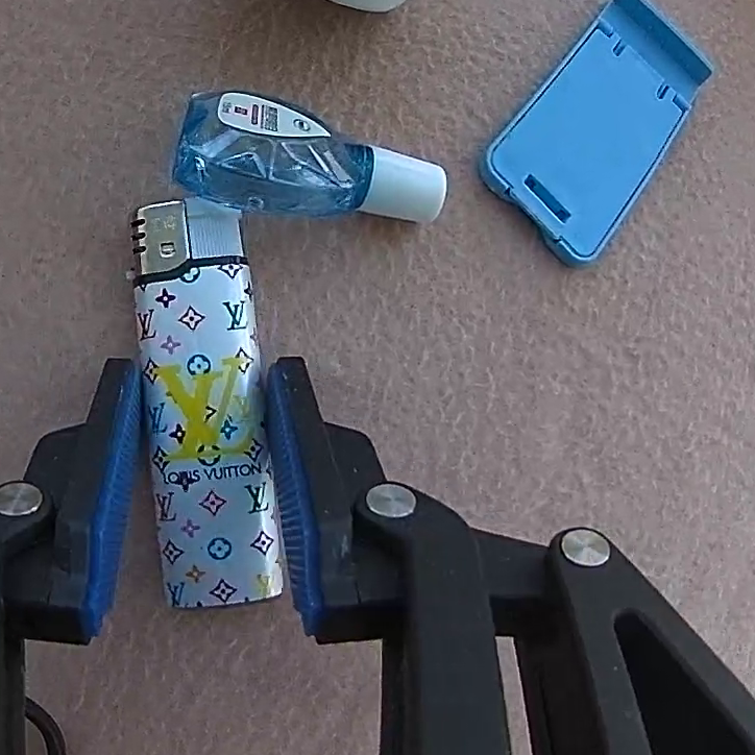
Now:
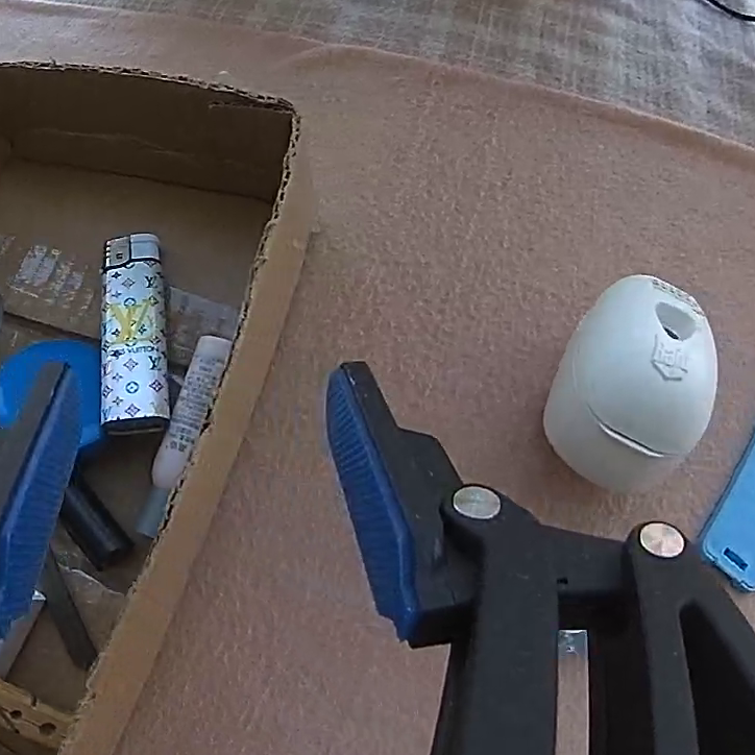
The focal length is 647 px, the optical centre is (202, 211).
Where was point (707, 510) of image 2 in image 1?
[499, 114]
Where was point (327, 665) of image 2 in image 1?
out of view
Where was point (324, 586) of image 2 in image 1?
out of view
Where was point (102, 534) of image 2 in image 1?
out of view
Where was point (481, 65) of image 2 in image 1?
out of view
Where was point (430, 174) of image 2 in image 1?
out of view
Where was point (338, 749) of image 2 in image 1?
out of view
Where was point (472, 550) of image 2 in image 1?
on the gripper
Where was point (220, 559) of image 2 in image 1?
out of view
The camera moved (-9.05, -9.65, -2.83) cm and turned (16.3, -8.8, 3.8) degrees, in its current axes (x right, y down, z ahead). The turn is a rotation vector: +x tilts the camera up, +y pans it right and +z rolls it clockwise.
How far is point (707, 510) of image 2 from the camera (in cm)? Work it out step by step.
Same point in image 1: (499, 114)
Lens distortion: too large to triangulate
Estimated depth: about 16.0 cm
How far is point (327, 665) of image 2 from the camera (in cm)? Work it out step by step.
Same point in image 1: out of view, so can't triangulate
Estimated depth: about 17.0 cm
